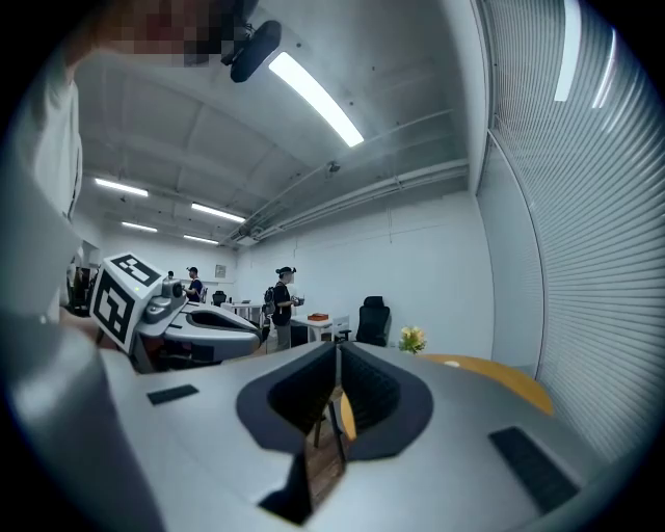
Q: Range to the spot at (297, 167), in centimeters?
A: 300.4 cm or so.
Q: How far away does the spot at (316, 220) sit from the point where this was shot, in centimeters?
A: Looks like 366.5 cm.
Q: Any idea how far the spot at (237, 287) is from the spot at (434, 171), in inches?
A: ~279.0 in
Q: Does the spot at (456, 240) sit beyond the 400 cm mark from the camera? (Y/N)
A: N
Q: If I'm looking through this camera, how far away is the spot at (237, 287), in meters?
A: 5.736 m.
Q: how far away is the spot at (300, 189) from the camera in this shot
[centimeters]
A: Somewhere near 330.0 cm.
